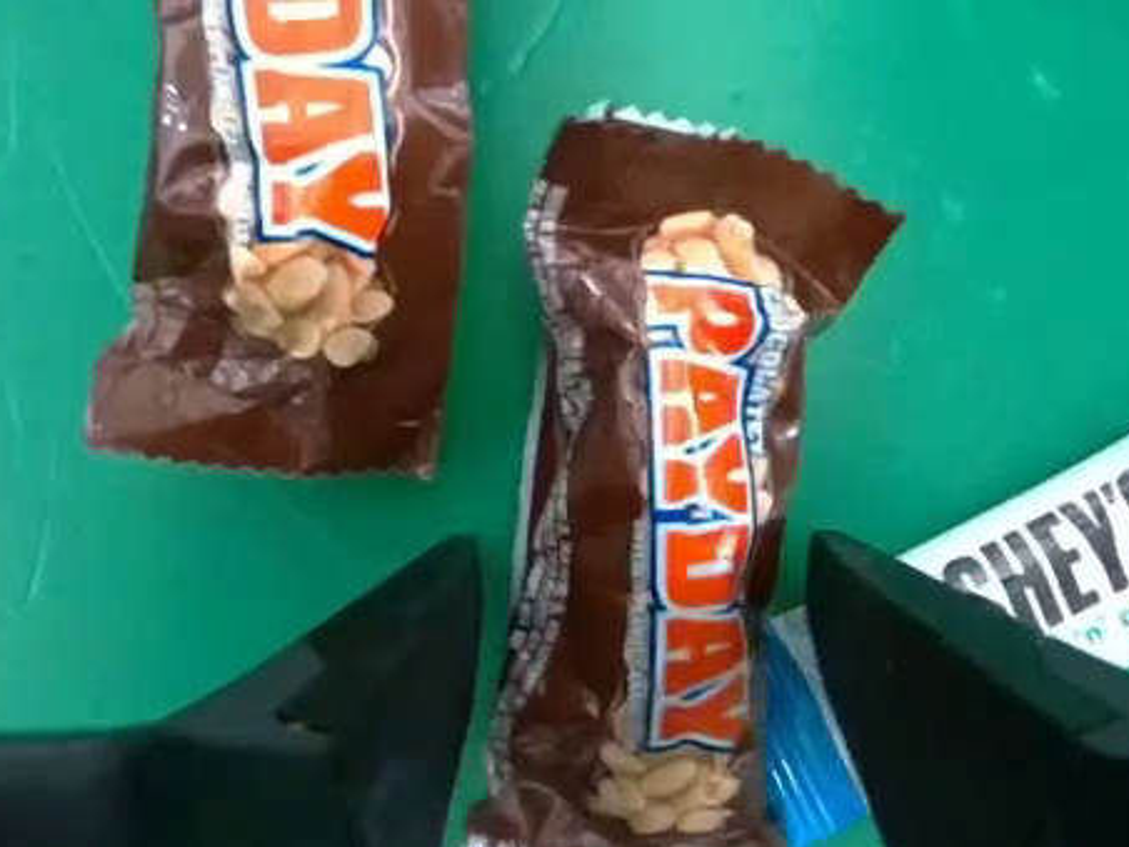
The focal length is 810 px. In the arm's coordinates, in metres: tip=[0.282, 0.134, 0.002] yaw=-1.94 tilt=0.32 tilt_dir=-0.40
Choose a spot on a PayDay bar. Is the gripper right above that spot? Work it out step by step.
PayDay bar: at (648, 488)
Spot straight below the gripper: (641, 585)
Gap right in the picture ≈ -0.002 m
Gap up in the picture ≈ 0.015 m
Picture right, in the arm's axes = (cos(yaw), sin(yaw)) = (cos(-1.94), sin(-1.94)) = (-0.361, -0.933)
Picture up, in the arm's axes = (-sin(yaw), cos(yaw)) = (0.933, -0.361)
Move = gap right × picture right + gap up × picture up = -0.002 × (-0.361, -0.933) + 0.015 × (0.933, -0.361) = (0.015, -0.004) m
Goal = tip + move = (0.282, 0.134) + (0.015, -0.004) = (0.297, 0.130) m
Length of the move = √(0.015² + (-0.004)²) = 0.016 m
Lined up (within 0.02 m)? 0.016 < 0.02, so yes
